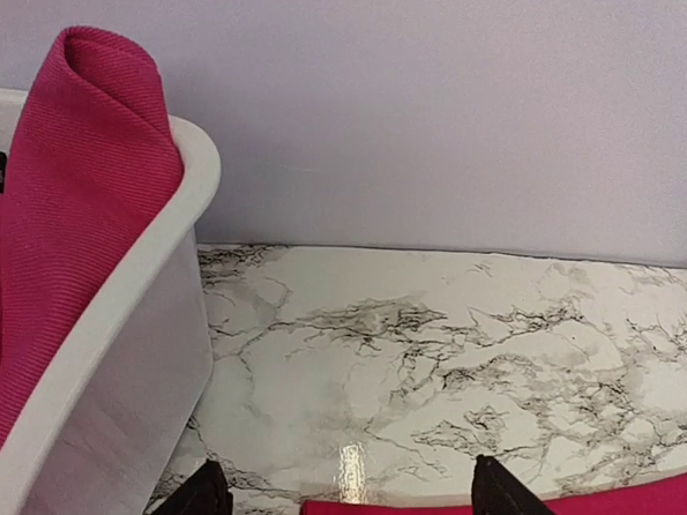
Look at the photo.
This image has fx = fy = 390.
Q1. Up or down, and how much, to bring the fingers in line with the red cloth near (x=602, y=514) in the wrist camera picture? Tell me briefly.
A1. Roughly 159 mm down.

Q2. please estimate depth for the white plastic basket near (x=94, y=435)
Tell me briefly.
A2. 102 mm or so.

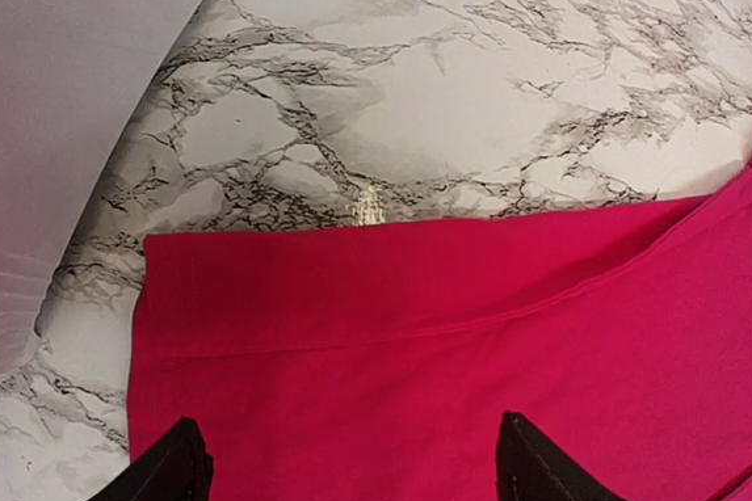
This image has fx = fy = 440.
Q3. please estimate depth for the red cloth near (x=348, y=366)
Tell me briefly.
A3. 186 mm or so.

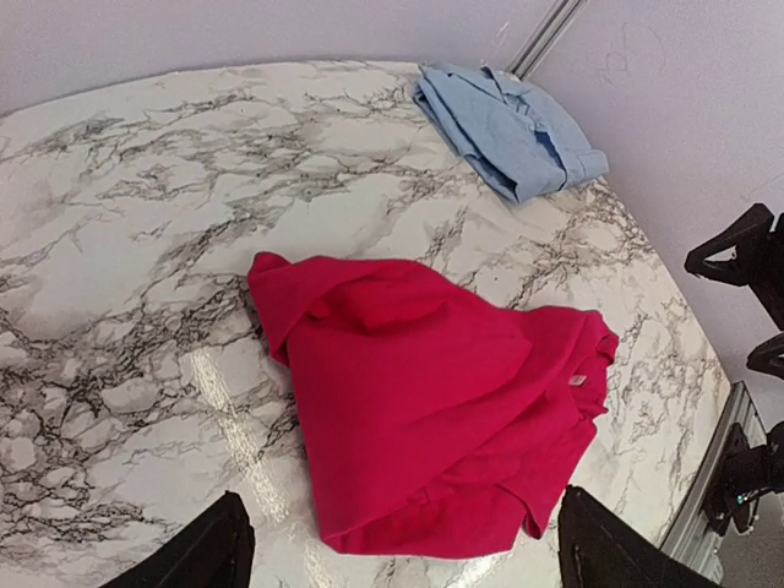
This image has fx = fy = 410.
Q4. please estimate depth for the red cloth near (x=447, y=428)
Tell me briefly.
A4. 233 mm or so.

